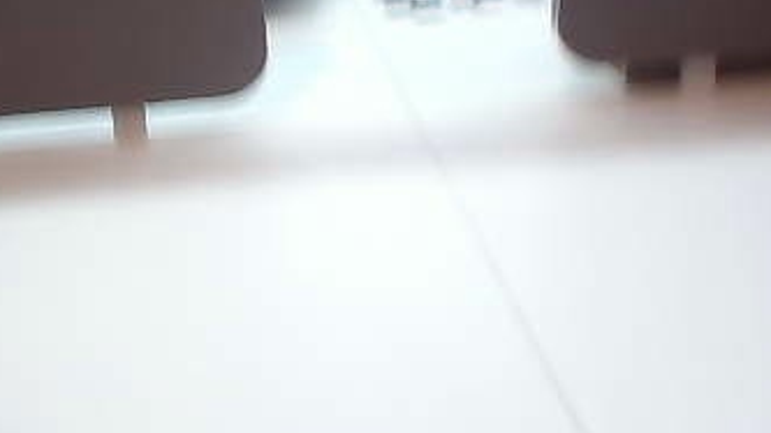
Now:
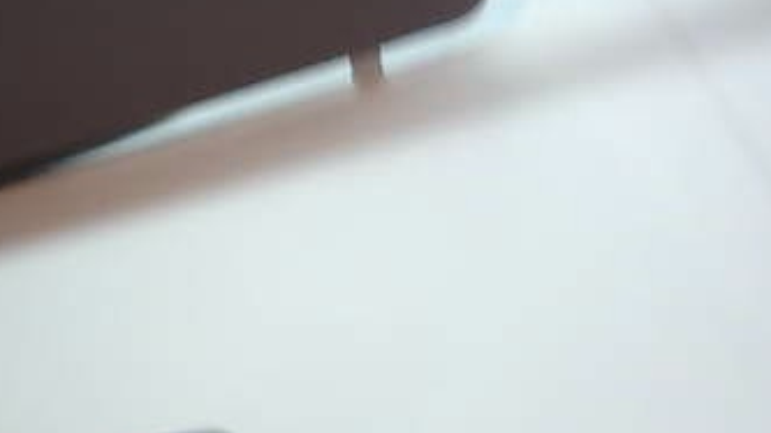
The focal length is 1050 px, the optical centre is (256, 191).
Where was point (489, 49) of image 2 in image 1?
[252, 131]
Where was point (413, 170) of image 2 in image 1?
[156, 218]
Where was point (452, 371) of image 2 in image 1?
[155, 401]
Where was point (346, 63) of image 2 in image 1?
[108, 116]
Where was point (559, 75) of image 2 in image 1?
[315, 162]
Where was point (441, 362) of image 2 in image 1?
[145, 392]
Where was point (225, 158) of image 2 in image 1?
out of view
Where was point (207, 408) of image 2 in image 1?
out of view
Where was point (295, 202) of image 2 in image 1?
[25, 230]
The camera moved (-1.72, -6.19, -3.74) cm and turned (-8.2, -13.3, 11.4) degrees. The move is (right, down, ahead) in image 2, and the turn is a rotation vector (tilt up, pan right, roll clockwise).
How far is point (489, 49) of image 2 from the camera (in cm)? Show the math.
In image 1: (252, 131)
Lens distortion: small
With the camera's turn undone = (252, 131) rotated by (8.2, 13.3, -11.4) degrees = (473, -48)
Parallax in y = -48 - 49 = -97 px
Pixels from centre = -48 - 191 = -239 px
Depth = (focal length * move down - pixels from centre * move ahead) / parallax = (1050 * (-6.19) - (-239) * (-3.74)) / (-97) = (-6499.5 - 893.86) / (-97) = -7393.36 / (-97) = 76.2 cm
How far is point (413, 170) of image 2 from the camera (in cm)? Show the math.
In image 1: (156, 218)
Lens distortion: small
With the camera's turn undone = (156, 218) rotated by (8.2, 13.3, -11.4) degrees = (392, 62)
Parallax in y = 62 - 170 = -108 px
Pixels from centre = 62 - 191 = -129 px
Depth = (focal length * move down - pixels from centre * move ahead) / parallax = (1050 * (-6.19) - (-129) * (-3.74)) / (-108) = (-6499.5 - 482.46) / (-108) = -6981.96 / (-108) = 64.6 cm
